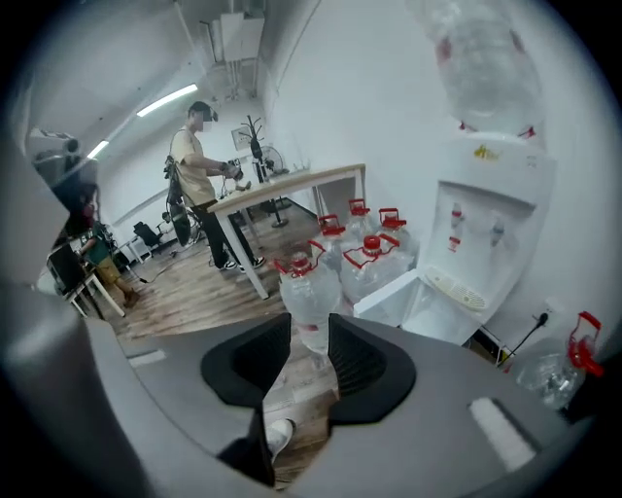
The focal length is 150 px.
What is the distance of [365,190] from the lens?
3.233 ft

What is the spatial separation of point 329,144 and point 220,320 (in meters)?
1.739

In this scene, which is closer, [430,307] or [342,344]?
[342,344]

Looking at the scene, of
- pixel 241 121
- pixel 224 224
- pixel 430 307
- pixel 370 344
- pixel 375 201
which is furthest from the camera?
pixel 241 121

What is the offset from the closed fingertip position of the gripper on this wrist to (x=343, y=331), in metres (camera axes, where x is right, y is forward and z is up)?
(0.028, -0.019, -0.004)

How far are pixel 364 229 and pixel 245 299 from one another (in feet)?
3.482

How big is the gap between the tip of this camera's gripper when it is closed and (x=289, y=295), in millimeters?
475

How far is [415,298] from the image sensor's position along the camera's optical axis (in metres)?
0.545

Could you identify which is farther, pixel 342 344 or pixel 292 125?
pixel 292 125

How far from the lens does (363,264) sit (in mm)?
502

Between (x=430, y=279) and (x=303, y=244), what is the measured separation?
134.5 centimetres

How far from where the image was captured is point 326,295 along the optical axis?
53.9 centimetres

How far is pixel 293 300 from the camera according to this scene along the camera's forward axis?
21.29 inches

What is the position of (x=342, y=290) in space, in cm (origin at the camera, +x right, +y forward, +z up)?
(14.3, 65.0, -21.3)

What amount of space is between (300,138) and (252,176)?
2.433 meters

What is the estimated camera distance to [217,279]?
1.433m

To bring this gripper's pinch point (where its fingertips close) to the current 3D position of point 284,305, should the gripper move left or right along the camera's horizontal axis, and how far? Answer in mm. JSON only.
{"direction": "left", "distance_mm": 186}

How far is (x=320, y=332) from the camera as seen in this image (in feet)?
2.000

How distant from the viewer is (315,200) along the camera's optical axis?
1808mm

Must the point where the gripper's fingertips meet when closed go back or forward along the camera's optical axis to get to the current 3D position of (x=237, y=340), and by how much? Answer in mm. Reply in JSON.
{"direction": "back", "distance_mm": 45}

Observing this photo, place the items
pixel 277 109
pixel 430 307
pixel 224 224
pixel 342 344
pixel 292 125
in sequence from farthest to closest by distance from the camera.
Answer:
pixel 277 109 → pixel 292 125 → pixel 224 224 → pixel 430 307 → pixel 342 344

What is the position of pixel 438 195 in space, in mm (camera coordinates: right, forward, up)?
(344, 313, 131)

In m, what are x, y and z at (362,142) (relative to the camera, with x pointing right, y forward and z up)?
(0.333, 0.829, 0.674)

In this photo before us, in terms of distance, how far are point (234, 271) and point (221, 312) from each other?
0.544 m

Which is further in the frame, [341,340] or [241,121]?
[241,121]

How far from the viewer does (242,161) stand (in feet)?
11.032

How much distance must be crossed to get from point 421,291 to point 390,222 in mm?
345
